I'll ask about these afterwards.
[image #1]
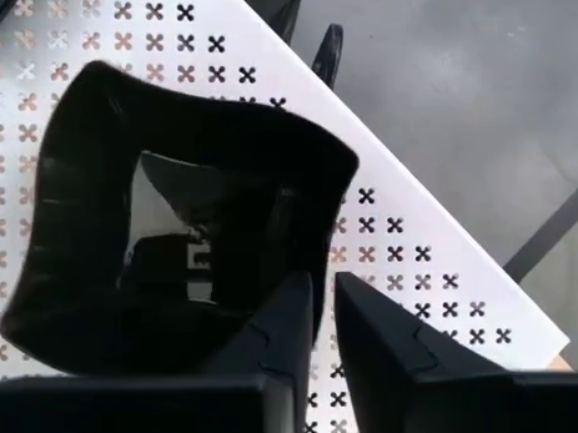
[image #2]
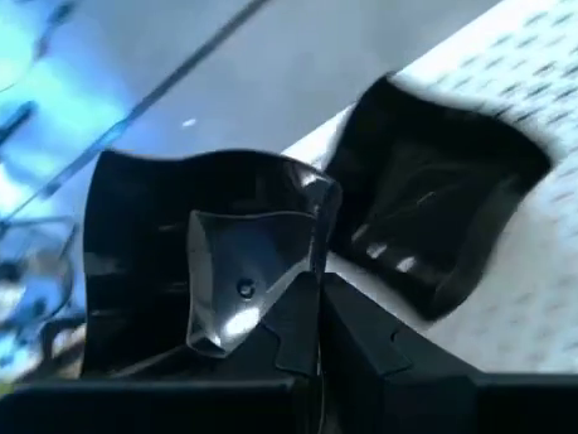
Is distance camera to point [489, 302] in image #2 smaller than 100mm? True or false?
false

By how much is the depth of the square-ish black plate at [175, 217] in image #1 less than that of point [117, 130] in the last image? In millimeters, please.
2016mm

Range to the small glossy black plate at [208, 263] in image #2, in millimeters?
approximately 138mm

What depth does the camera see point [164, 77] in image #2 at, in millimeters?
approximately 2016mm

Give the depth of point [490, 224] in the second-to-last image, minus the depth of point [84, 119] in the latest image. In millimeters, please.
-1589mm

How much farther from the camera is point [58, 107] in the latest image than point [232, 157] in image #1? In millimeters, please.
2416mm

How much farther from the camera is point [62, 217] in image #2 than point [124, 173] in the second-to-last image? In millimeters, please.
2100mm

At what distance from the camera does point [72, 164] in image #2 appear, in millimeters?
approximately 2365mm

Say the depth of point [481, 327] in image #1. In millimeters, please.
approximately 160mm

